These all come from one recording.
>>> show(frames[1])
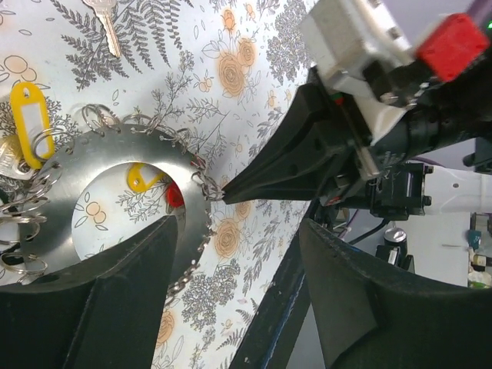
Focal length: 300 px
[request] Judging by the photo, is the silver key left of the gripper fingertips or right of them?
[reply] Left.
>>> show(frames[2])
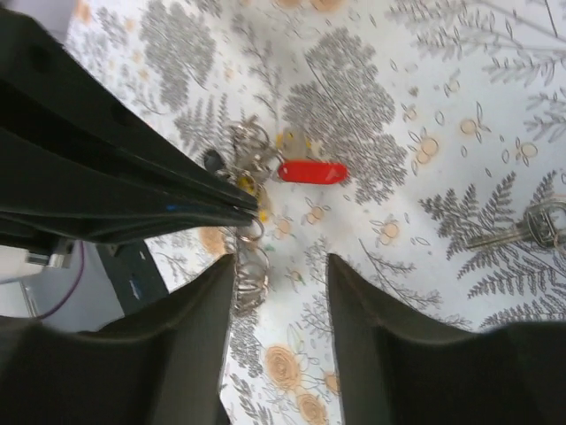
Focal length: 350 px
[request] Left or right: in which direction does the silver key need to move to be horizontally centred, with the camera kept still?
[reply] Left.
